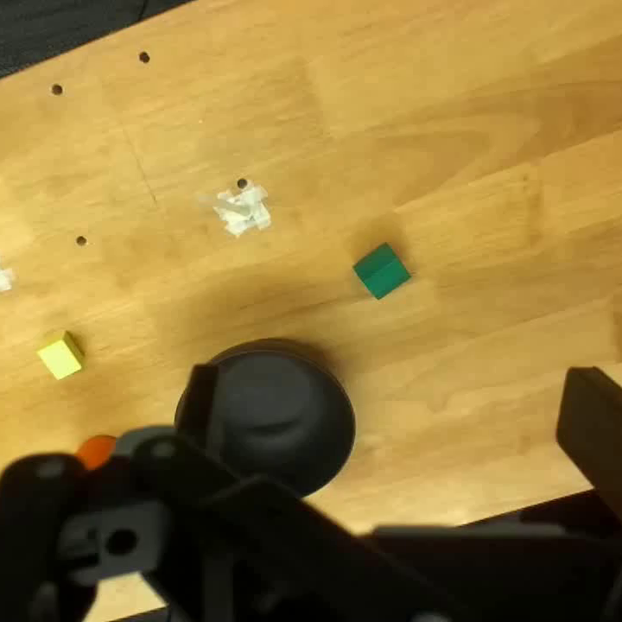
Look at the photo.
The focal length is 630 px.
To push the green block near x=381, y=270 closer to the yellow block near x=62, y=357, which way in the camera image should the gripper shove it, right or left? Left.
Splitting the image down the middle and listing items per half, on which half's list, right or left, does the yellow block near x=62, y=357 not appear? Right.
